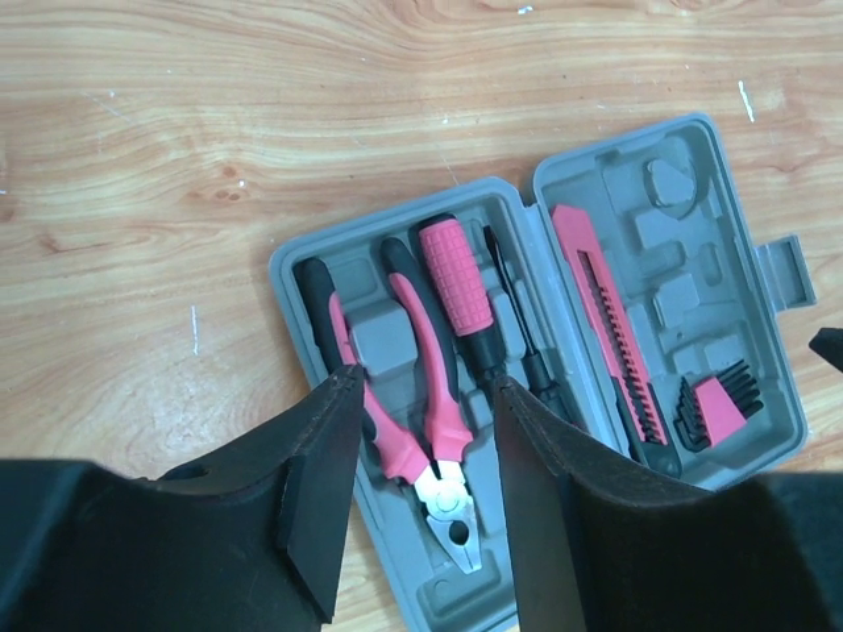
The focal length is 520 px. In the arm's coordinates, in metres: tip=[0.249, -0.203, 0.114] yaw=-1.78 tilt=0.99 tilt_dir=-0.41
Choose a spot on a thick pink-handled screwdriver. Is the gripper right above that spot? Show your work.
Thick pink-handled screwdriver: at (449, 257)
Spot straight below the gripper: (374, 376)
Gap right in the picture ≈ 0.032 m
Gap up in the picture ≈ 0.055 m
Picture right, in the arm's axes = (cos(yaw), sin(yaw)) = (cos(-1.78), sin(-1.78)) = (-0.208, -0.978)
Picture up, in the arm's axes = (-sin(yaw), cos(yaw)) = (0.978, -0.208)
Move = gap right × picture right + gap up × picture up = 0.032 × (-0.208, -0.978) + 0.055 × (0.978, -0.208) = (0.047, -0.043) m
New position = tip + move = (0.249, -0.203) + (0.047, -0.043) = (0.296, -0.246) m
Distance to move = √(0.047² + (-0.043)²) = 0.064 m
Lined up (within 0.02 m)? 0.064 ≥ 0.02, so no
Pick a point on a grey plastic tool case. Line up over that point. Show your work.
Grey plastic tool case: at (704, 295)
Spot straight below the gripper: (374, 376)
Gap right in the picture ≈ 0.191 m
Gap up in the picture ≈ 0.048 m
Picture right, in the arm's axes = (cos(yaw), sin(yaw)) = (cos(-1.78), sin(-1.78)) = (-0.208, -0.978)
Picture up, in the arm's axes = (-sin(yaw), cos(yaw)) = (0.978, -0.208)
Move = gap right × picture right + gap up × picture up = 0.191 × (-0.208, -0.978) + 0.048 × (0.978, -0.208) = (0.007, -0.197) m
New position = tip + move = (0.249, -0.203) + (0.007, -0.197) = (0.256, -0.400) m
Distance to move = √(0.007² + (-0.197)²) = 0.197 m
Lined up before the move (within 0.02 m)? 0.197 ≥ 0.02, so no
